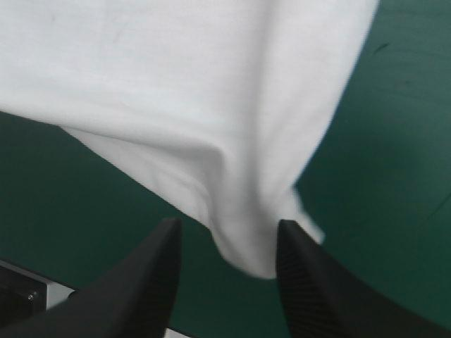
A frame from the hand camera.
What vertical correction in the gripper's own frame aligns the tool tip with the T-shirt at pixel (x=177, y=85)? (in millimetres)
up by 46
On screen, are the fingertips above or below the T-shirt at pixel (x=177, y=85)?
below
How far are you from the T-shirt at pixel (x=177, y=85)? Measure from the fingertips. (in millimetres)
77
